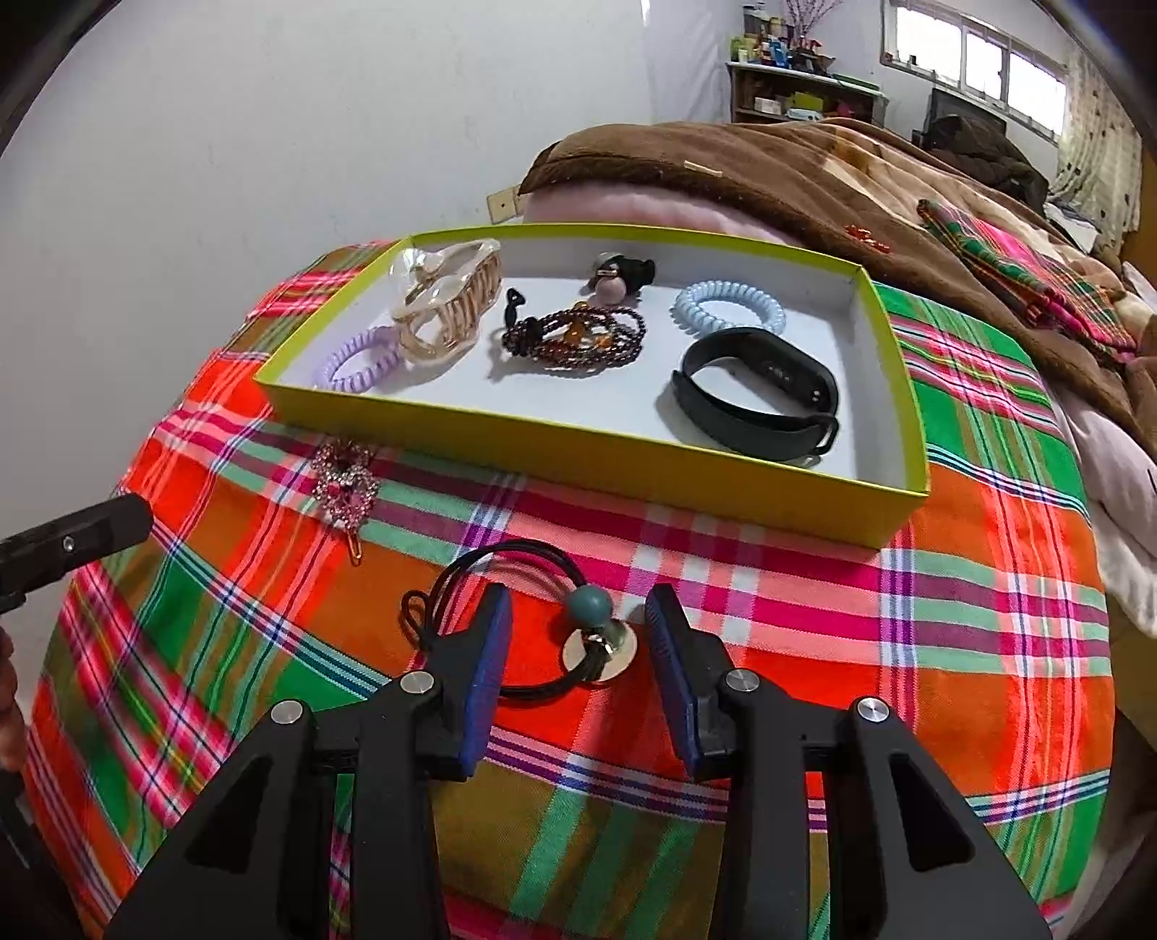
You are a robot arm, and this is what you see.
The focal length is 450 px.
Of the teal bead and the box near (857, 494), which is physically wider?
box
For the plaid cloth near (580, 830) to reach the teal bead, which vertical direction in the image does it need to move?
up
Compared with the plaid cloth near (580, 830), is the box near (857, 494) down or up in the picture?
up
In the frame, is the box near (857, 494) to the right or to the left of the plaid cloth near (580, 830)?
right
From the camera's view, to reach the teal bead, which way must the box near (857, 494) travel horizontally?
left
